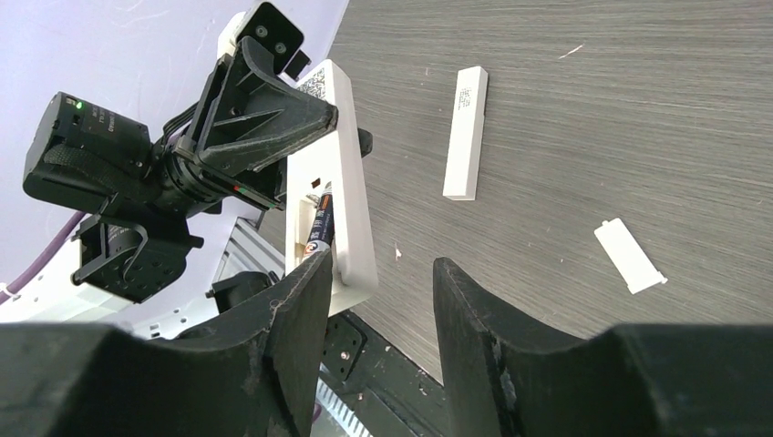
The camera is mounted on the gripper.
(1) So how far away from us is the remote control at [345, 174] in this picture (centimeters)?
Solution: 17.7
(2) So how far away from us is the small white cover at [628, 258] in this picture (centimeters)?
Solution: 33.0
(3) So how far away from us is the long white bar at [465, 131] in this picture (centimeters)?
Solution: 43.6
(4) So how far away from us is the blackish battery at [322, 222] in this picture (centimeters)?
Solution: 16.8
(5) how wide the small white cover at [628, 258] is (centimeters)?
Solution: 2.5
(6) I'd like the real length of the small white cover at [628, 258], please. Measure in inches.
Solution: 2.5
